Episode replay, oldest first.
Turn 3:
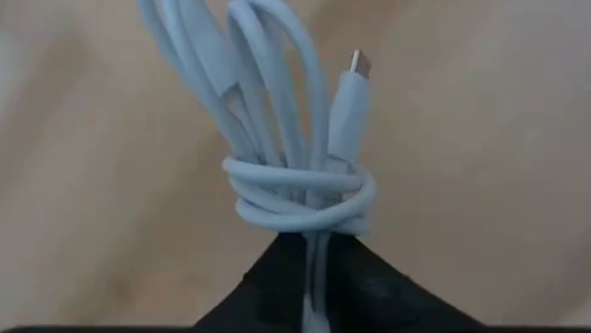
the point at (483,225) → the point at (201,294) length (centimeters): 11.6
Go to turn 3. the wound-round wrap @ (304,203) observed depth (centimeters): 9.7
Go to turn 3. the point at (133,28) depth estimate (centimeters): 17.2
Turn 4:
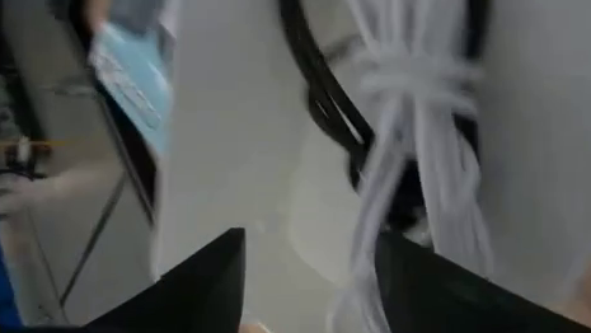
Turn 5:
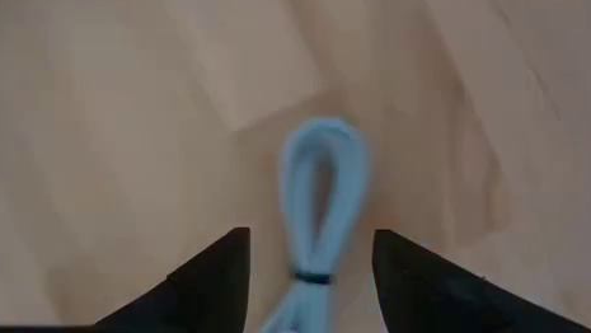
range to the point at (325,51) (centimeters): 17.1
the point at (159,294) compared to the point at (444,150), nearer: point at (159,294)
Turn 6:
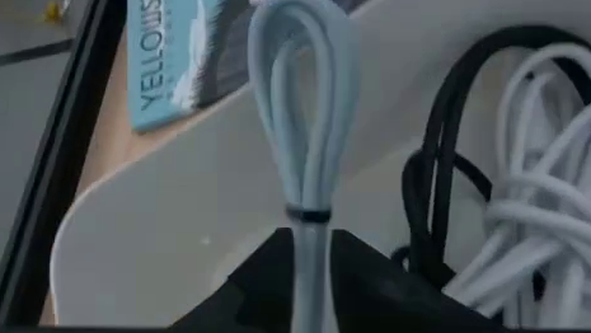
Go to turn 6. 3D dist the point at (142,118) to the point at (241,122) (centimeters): 11.9
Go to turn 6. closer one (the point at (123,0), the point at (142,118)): point at (142,118)
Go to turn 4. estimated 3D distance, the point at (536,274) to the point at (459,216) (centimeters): 5.0
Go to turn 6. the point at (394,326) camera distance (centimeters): 6.4
